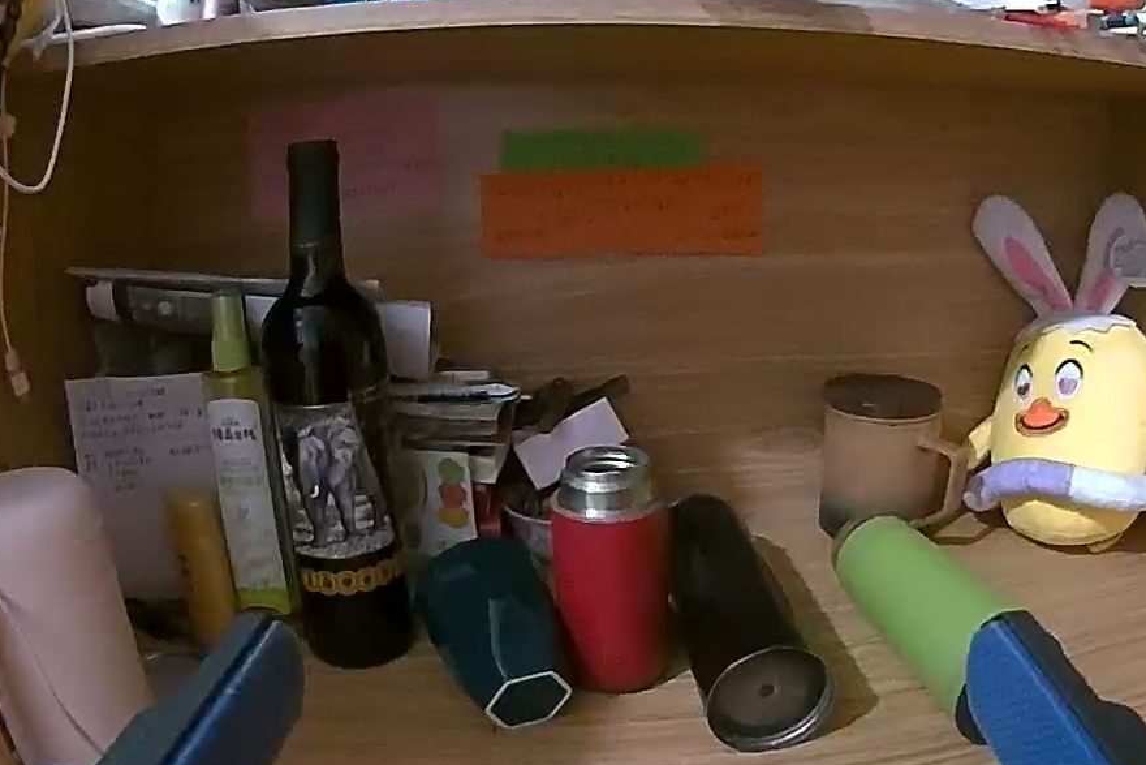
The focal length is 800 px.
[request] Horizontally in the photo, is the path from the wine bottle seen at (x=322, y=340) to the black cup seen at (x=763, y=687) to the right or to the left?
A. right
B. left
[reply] A.
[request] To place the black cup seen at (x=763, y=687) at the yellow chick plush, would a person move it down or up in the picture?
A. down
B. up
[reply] B.
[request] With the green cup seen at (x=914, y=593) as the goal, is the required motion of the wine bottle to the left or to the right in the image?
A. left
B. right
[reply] B.
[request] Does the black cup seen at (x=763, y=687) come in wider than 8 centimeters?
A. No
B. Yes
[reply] A.
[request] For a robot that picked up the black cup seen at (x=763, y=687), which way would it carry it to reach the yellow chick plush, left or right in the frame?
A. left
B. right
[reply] B.
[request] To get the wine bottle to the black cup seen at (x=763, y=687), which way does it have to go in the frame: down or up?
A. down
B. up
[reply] A.
